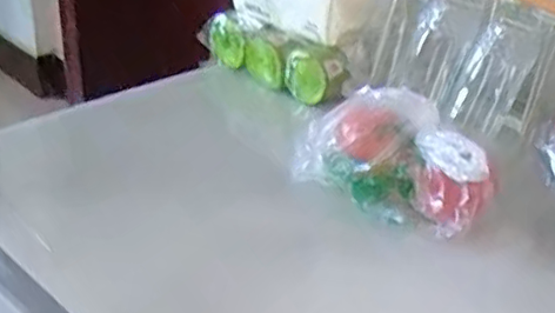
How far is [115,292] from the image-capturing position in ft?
3.221

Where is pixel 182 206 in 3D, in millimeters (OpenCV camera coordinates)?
(-134, 71, 954)

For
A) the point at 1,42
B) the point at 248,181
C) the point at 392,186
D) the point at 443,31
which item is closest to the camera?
the point at 392,186

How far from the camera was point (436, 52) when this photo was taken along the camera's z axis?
0.758 metres

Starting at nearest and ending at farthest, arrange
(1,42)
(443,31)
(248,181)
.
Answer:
(443,31)
(248,181)
(1,42)

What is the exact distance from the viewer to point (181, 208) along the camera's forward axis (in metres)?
0.955

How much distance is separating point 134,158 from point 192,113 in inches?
3.82

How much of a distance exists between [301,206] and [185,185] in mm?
176

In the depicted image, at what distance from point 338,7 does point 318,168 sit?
23.6cm

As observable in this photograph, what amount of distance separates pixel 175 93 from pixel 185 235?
217 mm

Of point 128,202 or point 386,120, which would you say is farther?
point 128,202

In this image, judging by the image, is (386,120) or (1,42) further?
(1,42)

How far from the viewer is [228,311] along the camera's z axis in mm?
1048

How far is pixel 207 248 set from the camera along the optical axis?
1.008m

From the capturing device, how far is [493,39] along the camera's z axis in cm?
69.7

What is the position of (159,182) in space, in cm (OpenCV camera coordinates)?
(-16.1, 3.6, 91.9)

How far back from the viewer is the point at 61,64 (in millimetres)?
1948

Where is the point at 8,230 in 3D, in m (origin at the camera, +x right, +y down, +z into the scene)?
(-0.356, 0.098, 0.888)

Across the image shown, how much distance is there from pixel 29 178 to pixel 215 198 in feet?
0.821

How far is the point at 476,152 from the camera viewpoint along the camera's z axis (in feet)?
1.851

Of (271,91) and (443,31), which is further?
(271,91)

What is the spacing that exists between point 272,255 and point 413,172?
16.46 inches

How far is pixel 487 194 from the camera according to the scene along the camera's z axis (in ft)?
2.043
